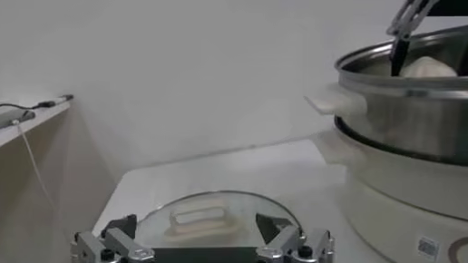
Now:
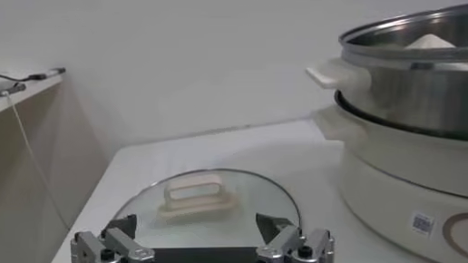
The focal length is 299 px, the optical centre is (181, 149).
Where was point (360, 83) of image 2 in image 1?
[356, 109]
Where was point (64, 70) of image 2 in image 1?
[72, 96]
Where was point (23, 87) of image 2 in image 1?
[32, 115]
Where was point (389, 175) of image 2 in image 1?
[392, 198]
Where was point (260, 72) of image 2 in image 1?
[263, 93]
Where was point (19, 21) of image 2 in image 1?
[29, 52]
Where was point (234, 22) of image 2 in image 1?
[235, 46]
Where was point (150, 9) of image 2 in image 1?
[153, 37]
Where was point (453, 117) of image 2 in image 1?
[449, 142]
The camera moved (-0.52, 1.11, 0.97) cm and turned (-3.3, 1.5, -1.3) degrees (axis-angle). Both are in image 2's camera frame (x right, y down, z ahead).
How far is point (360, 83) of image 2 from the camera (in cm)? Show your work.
In image 1: (356, 109)
Lens distortion: small
Without the rotation = (356, 109) rotated by (3.3, -1.5, 1.3) degrees = (348, 96)
Parallax in y = 96 - 83 = 13 px
Pixels from centre = 96 - 149 = -53 px
Depth = (focal length × move down - pixels from centre × move ahead) / parallax = (299 × 1.11 - (-53) × 0.97) / 13 = (331.89 - (-51.41)) / 13 = 383.3 / 13 = 29.5 cm
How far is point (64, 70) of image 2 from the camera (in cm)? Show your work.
In image 1: (72, 96)
Lens distortion: small
Without the rotation = (72, 96) rotated by (3.3, -1.5, 1.3) degrees = (63, 75)
Parallax in y = 75 - 70 = 5 px, too small to triangulate
Estimated depth ≈ 71.3 cm
